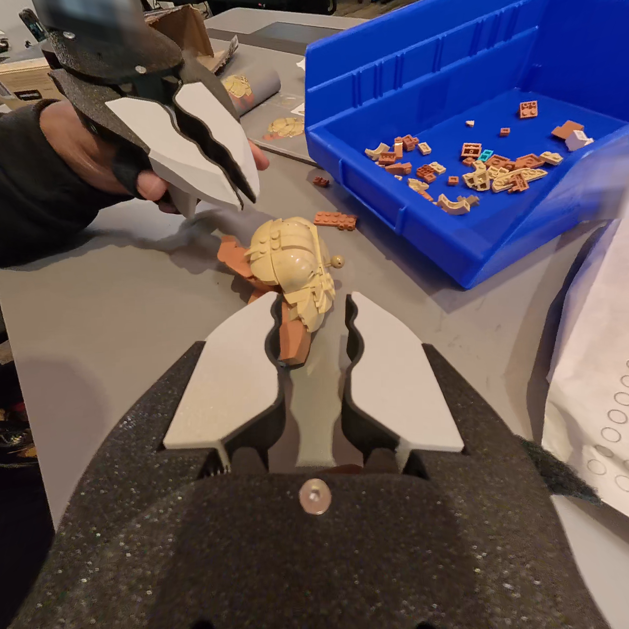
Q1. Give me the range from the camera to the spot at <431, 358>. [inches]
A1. 3.4 in

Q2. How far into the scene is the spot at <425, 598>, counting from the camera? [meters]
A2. 0.039 m

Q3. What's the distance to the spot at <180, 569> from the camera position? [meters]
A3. 0.041 m

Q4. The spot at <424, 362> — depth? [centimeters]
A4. 8.6 cm

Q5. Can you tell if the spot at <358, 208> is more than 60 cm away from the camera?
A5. no

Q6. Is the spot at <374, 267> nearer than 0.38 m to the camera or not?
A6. yes

